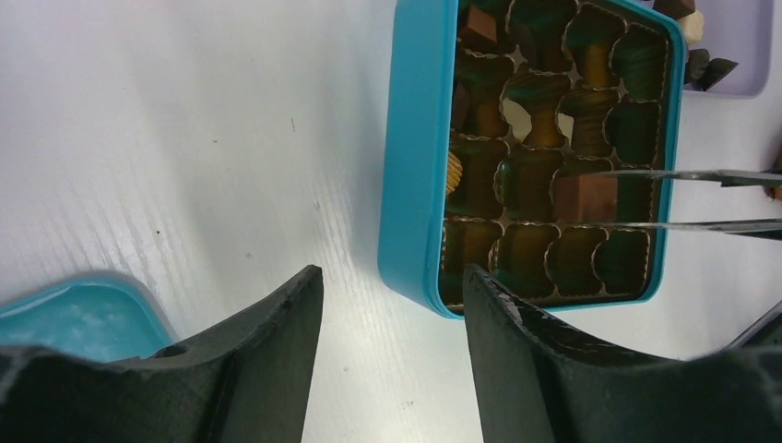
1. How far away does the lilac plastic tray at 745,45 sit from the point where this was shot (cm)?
38.9
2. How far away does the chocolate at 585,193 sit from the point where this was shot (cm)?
23.7
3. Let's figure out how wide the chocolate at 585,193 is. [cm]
2.8
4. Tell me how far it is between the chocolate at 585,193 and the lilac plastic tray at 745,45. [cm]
31.7
